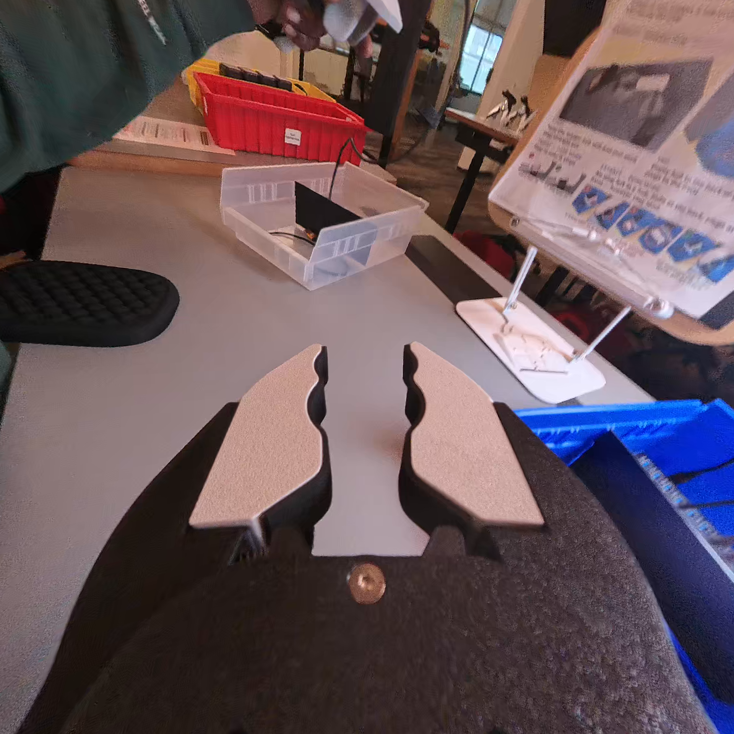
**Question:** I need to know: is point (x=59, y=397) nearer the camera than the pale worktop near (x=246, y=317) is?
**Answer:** Yes

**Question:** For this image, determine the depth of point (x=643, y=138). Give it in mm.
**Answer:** 332

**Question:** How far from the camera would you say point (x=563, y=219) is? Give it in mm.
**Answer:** 384

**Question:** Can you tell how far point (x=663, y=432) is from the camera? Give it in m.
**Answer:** 0.347

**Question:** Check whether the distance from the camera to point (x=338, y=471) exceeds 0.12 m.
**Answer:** Yes

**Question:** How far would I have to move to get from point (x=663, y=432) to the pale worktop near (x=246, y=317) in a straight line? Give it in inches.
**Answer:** 20.2

